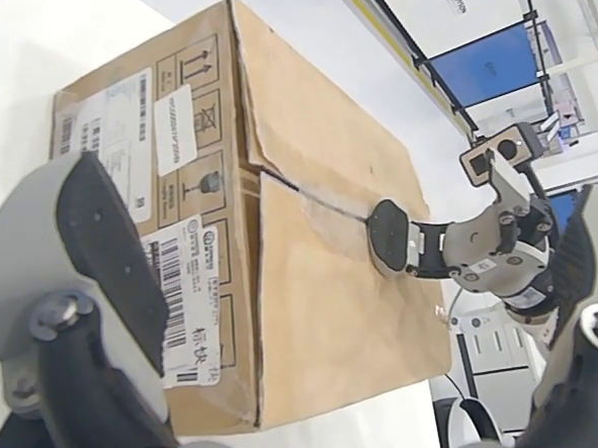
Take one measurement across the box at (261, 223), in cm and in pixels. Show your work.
True span ≈ 24.6 cm
Edge pixels: (174, 28), (342, 405)
Span in pixels = √((342 - 174)² + (405 - 28)²) = 413 px
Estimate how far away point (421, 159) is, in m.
3.729
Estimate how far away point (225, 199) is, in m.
0.247
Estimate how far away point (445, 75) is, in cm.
456.1
